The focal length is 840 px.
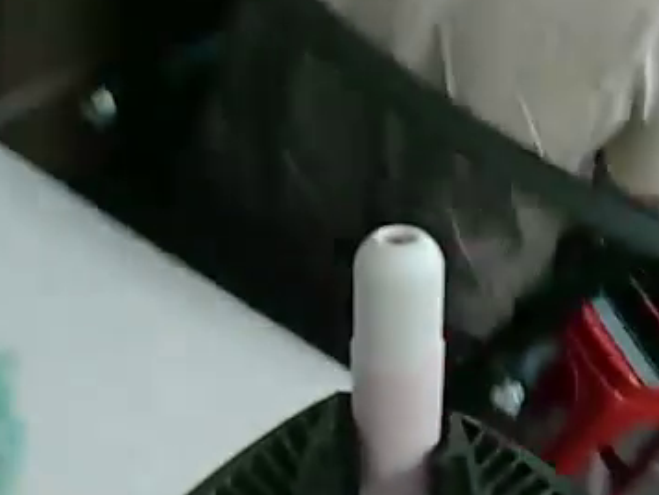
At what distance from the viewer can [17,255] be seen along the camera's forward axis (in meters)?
0.489

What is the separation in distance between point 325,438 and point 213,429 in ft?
1.169

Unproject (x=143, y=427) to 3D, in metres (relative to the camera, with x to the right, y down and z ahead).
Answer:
(-0.097, 0.095, 0.449)

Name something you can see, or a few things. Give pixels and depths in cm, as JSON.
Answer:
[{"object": "pale pink-white pen", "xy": [395, 390], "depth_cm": 12.4}]

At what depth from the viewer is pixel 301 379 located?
1.685 feet

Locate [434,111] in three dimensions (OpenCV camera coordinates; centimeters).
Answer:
(7.1, -9.1, 56.4)

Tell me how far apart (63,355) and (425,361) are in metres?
0.371

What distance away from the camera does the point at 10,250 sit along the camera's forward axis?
0.489 meters

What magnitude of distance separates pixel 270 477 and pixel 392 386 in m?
0.022

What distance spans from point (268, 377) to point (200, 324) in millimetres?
52

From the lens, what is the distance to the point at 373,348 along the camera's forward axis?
123 mm

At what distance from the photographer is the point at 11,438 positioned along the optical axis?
0.418m

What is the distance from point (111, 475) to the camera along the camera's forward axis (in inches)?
16.72

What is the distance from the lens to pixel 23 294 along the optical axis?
0.473 meters

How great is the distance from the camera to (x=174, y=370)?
0.480 meters
